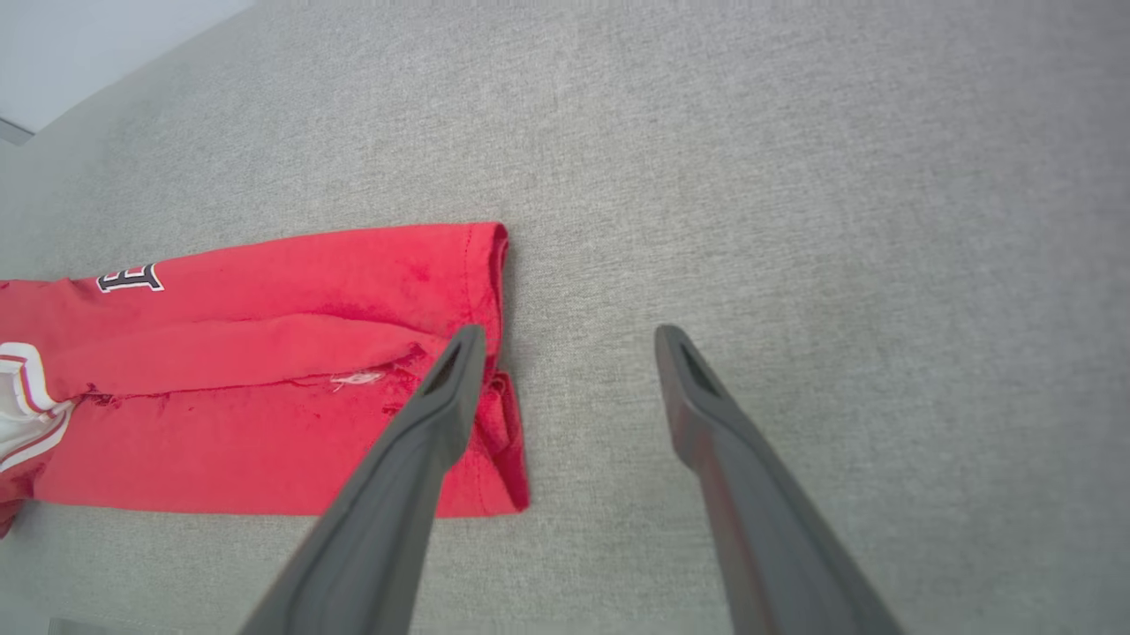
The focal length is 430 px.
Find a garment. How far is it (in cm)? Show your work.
Position in the image: (217, 369)
Opposite edges: (253, 245), (264, 513)
Size in pixels = √((264 − 253)² + (513 − 245)²) = 268 px
Physical size ≈ 14.1 cm
Depth = focal length × physical size ÷ size in pixels = 430 × 14.1 ÷ 268 = 22.6 cm
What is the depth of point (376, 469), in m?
0.07
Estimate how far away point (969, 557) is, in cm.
13.7
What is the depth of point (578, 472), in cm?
17.7
